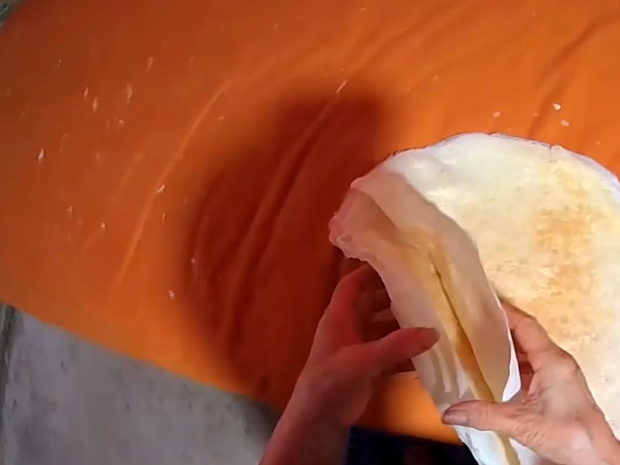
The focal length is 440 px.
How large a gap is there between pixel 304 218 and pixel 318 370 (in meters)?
0.248

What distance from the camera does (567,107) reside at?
18.89 inches

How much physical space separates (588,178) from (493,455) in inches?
12.99

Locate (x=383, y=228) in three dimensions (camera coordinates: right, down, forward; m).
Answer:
(0.073, -0.004, 0.439)

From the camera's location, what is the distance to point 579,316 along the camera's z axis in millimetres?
384

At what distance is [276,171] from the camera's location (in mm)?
525

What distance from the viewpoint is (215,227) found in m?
0.520

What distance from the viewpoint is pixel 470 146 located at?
0.473 m

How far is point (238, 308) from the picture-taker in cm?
48.1

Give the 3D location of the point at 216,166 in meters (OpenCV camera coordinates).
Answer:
(-0.120, -0.083, 0.549)

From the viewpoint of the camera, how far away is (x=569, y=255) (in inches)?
16.26

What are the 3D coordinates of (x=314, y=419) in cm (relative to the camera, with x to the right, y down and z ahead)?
(-0.1, 11.7, 26.5)

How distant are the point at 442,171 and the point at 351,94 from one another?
16.4 centimetres

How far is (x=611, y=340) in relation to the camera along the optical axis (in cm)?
36.8

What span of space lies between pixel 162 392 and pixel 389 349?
1252 mm

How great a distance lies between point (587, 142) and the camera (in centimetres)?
45.8
